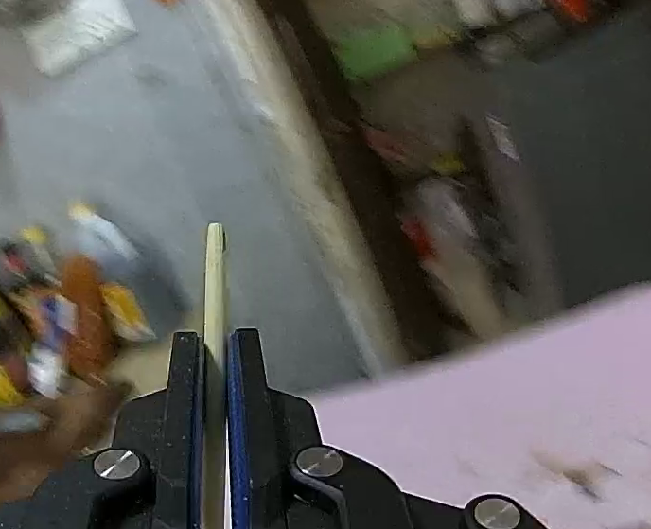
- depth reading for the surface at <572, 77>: 1.076m
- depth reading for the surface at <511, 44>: 1.764m
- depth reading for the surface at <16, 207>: 0.915m
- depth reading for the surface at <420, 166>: 2.022m
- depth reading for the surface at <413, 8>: 1.944m
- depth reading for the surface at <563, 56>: 1.063m
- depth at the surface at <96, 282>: 0.837m
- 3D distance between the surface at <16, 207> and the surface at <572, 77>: 1.106m
